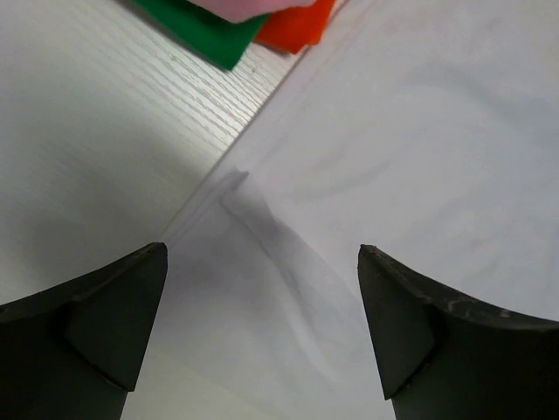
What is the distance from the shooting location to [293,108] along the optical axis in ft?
0.679

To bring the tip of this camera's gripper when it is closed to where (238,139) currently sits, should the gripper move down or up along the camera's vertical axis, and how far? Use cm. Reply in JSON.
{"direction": "up", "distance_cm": 6.0}

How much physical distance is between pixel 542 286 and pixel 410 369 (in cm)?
31.0

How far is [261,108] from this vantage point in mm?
202

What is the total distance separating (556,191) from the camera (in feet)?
0.952

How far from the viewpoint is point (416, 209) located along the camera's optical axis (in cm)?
25.1

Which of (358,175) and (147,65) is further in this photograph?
(358,175)

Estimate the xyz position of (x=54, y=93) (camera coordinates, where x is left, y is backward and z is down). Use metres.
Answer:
(0.109, -0.170, -0.060)

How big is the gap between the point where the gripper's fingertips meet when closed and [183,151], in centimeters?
8.2

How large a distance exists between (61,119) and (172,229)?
0.266 feet

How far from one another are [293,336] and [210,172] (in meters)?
0.131

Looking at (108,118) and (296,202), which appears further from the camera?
(296,202)

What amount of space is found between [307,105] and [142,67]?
0.095m

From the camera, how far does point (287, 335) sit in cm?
24.4

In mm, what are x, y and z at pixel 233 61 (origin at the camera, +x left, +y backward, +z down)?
(21, -180, -80)

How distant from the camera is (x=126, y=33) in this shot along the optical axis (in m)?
0.173

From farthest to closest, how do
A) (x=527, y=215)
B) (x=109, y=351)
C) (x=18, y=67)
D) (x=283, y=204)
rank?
(x=527, y=215) > (x=283, y=204) > (x=18, y=67) > (x=109, y=351)

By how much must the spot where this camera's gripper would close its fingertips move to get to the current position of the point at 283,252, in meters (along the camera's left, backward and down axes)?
(-0.012, -0.078, 0.009)

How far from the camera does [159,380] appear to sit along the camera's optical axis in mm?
223

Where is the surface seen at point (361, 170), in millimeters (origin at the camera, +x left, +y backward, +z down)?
(-59, -230, -29)

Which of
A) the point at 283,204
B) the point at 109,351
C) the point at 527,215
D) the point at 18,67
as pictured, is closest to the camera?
the point at 109,351

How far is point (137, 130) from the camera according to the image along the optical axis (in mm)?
185

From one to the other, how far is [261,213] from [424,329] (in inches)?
5.68

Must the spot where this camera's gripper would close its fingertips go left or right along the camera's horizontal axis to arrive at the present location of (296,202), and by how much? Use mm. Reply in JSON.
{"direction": "right", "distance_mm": 21}

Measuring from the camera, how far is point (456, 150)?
250mm

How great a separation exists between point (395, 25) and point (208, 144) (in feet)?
0.456

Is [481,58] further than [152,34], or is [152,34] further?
[481,58]
